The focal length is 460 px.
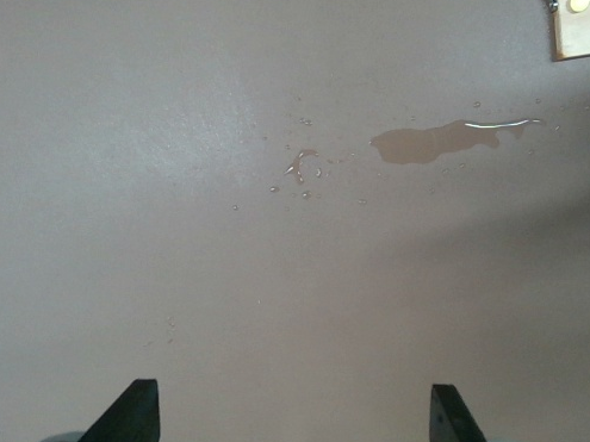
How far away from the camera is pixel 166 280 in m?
0.646

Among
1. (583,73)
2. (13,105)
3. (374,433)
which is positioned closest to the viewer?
(583,73)

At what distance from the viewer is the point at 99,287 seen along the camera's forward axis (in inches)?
25.73

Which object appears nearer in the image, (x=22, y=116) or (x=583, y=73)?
(x=583, y=73)

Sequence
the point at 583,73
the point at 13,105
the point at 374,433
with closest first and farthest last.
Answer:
the point at 583,73 → the point at 13,105 → the point at 374,433

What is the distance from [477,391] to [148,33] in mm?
657

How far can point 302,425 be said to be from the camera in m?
0.667

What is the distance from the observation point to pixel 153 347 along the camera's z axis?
663mm

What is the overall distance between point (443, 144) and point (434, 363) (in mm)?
307

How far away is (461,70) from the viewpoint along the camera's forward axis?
57.7 cm

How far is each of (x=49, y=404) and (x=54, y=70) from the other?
46.9cm

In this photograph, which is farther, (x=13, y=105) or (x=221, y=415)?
(x=221, y=415)

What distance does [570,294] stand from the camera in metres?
0.612

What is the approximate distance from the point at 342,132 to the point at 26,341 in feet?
1.746

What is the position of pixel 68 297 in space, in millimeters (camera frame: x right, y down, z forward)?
(-314, 107, 659)

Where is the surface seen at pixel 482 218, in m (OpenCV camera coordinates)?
(0.251, -0.003, 0.604)

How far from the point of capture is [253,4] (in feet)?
1.908

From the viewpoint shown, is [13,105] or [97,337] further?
[97,337]

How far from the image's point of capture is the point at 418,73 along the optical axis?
0.581 m

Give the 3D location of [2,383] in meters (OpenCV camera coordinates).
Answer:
(-0.422, 0.235, 0.685)

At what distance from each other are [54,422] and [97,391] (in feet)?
0.279

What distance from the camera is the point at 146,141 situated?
0.617m

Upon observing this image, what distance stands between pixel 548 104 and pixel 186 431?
2.226ft
